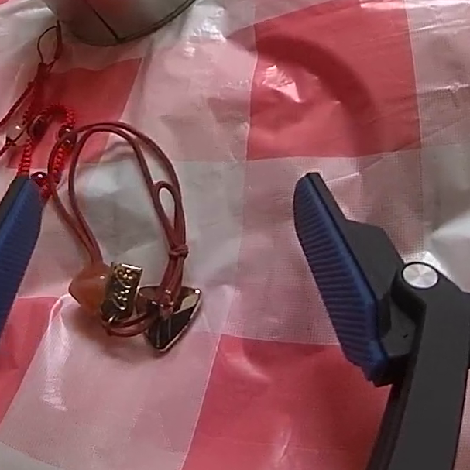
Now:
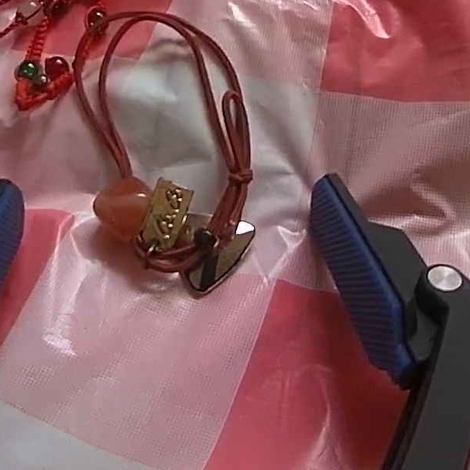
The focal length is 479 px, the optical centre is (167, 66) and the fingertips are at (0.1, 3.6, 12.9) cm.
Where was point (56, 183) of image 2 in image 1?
[47, 275]
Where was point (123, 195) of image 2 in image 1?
[90, 278]
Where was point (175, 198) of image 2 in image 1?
[126, 277]
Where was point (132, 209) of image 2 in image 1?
[94, 289]
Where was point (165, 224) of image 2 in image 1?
[120, 299]
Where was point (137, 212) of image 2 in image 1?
[98, 291]
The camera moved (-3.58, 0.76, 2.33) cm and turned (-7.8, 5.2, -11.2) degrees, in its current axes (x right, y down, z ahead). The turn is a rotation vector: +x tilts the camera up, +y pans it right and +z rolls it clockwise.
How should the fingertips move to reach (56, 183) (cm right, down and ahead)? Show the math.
Same point in image 1: (47, 275)
Lens distortion: too large to triangulate
Depth ≈ 13.1 cm
Right of the camera ≈ -3.2 cm
Down from the camera ≈ 3.3 cm
Offset = (right, down, depth) - fingertips = (-3.2, 3.3, 13.1) - (0.1, 3.6, 12.9) = (-3.3, -0.3, 0.2) cm
Between the fingers? maybe
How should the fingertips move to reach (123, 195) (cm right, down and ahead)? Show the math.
Same point in image 1: (90, 278)
Lens distortion: too large to triangulate
Depth ≈ 11.6 cm
Right of the camera = (x - centre x) * depth / focal length = (123 - 167) * 11.6 / 479 = -1.1 cm
Down from the camera = (y - centre y) * depth / focal length = (195 - 66) * 11.6 / 479 = 3.1 cm
Offset = (right, down, depth) - fingertips = (-1.1, 3.1, 11.6) - (0.1, 3.6, 12.9) = (-1.2, -0.5, -1.3) cm
Between the fingers? yes
